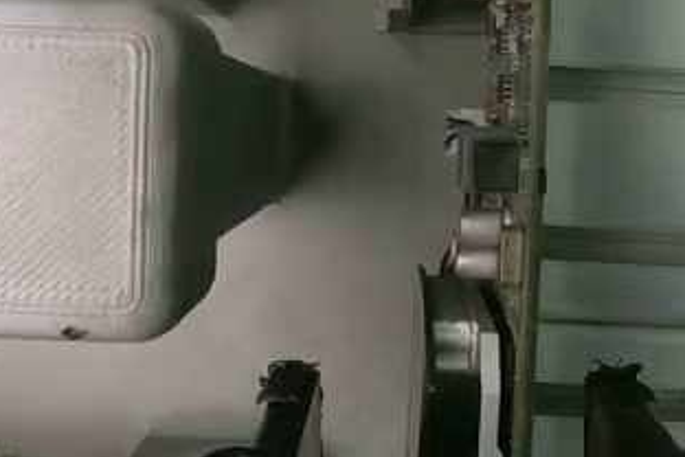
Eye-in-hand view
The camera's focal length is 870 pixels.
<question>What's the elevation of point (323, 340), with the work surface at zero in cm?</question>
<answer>0.0</answer>
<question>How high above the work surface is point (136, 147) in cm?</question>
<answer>14.2</answer>
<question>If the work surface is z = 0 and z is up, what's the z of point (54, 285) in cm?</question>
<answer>14.2</answer>
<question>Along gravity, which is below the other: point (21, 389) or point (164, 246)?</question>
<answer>point (21, 389)</answer>
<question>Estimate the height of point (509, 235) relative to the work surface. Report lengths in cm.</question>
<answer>7.4</answer>
